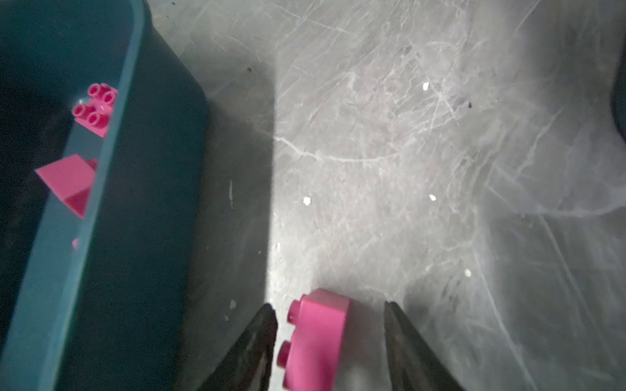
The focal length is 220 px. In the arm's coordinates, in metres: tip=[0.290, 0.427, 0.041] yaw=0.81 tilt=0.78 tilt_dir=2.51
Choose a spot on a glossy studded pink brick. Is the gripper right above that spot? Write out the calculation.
Glossy studded pink brick: pixel (307, 359)
Where the gripper would land: (324, 313)
Offset right in the picture ~ -0.006 m
Offset up in the picture ~ -0.014 m
Picture right, in the arm's axes = (cos(yaw), sin(yaw)) = (cos(0.81), sin(0.81)) = (0.689, 0.724)
Picture up, in the arm's axes = (-sin(yaw), cos(yaw)) = (-0.724, 0.689)
Move = offset right * picture right + offset up * picture up = -0.006 * (0.689, 0.724) + (-0.014) * (-0.724, 0.689) = (0.006, -0.014) m
New position = tip + move = (0.290, 0.427) + (0.006, -0.014) = (0.296, 0.413) m
Distance to move = sqrt(0.006**2 + (-0.014)**2) = 0.015 m
Lined up (within 0.02 m)? 0.015 < 0.02, so yes
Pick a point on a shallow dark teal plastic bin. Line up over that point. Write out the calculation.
Shallow dark teal plastic bin: pixel (92, 336)
Where the gripper would land: (324, 313)
Offset right in the picture ~ -0.080 m
Offset up in the picture ~ -0.003 m
Picture right, in the arm's axes = (cos(yaw), sin(yaw)) = (cos(0.81), sin(0.81)) = (0.689, 0.724)
Picture up, in the arm's axes = (-sin(yaw), cos(yaw)) = (-0.724, 0.689)
Move = offset right * picture right + offset up * picture up = -0.080 * (0.689, 0.724) + (-0.003) * (-0.724, 0.689) = (-0.053, -0.060) m
New position = tip + move = (0.290, 0.427) + (-0.053, -0.060) = (0.237, 0.367) m
Distance to move = sqrt((-0.053)**2 + (-0.060)**2) = 0.080 m
Already lined up (within 0.02 m)? 0.080 >= 0.02, so no
